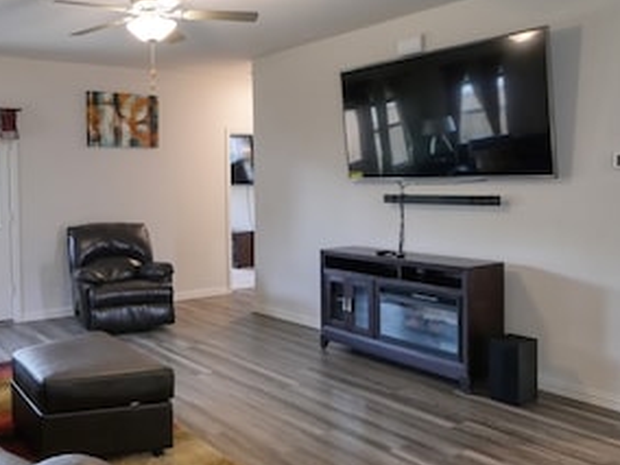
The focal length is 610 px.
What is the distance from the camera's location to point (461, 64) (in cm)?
446

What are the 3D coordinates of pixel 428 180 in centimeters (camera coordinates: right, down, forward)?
(80, -40, 486)

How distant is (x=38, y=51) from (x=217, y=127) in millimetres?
2412

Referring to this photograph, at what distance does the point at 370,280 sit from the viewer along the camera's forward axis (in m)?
4.78

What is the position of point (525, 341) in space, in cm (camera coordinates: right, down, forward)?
(120, 64, 413)

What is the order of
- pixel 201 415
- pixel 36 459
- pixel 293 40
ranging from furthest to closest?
pixel 293 40
pixel 201 415
pixel 36 459

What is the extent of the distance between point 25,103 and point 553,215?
452cm

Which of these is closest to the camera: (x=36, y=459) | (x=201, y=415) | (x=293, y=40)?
(x=36, y=459)

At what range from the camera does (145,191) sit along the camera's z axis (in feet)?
21.3

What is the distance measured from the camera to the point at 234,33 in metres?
5.03

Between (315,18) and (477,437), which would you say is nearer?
(477,437)

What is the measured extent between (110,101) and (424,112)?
3214mm

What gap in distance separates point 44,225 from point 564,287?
439cm

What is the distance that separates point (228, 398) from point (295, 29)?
2990 mm

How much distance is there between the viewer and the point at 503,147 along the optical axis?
438 centimetres

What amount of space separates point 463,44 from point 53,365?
11.2ft

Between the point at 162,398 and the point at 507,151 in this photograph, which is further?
the point at 507,151

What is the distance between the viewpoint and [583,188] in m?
4.20

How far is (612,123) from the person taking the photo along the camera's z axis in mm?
4066

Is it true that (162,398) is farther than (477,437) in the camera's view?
No

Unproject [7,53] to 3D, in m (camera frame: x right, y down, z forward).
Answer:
(-2.83, -1.69, 5.21)

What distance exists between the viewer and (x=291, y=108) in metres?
5.85

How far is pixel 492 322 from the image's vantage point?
4438mm
